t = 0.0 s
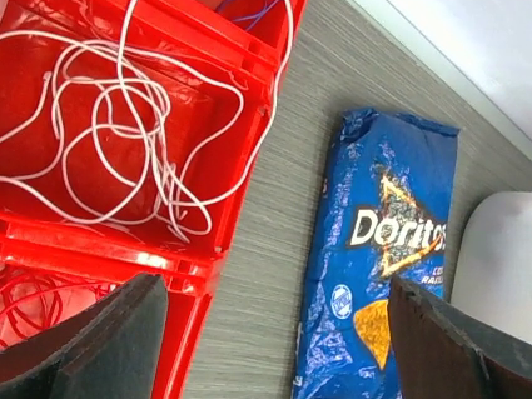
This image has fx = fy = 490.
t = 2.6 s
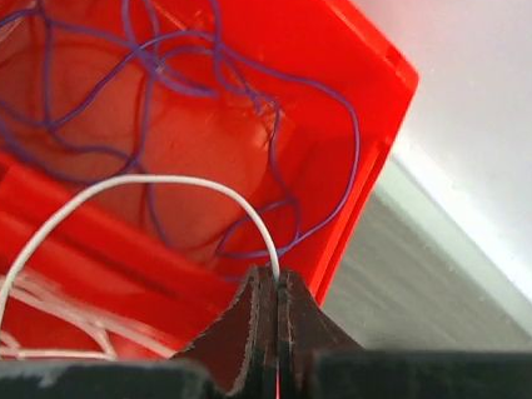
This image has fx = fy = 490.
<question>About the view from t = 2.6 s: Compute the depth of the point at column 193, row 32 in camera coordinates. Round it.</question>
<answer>21 centimetres</answer>
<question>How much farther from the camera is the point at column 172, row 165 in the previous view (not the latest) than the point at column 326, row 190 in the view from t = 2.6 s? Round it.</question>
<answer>10 centimetres</answer>
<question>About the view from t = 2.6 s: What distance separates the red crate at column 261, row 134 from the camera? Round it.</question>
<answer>24 centimetres</answer>
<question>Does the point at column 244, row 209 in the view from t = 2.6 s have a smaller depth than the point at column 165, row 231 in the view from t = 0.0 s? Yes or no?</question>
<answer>Yes</answer>
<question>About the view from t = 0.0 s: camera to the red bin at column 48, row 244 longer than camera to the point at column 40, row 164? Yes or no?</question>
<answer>No</answer>
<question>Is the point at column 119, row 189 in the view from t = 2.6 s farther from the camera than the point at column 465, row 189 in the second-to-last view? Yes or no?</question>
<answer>No</answer>
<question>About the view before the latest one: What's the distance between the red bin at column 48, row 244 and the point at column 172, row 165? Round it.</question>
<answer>12 centimetres</answer>
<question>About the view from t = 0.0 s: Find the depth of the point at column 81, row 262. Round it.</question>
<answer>23 centimetres</answer>
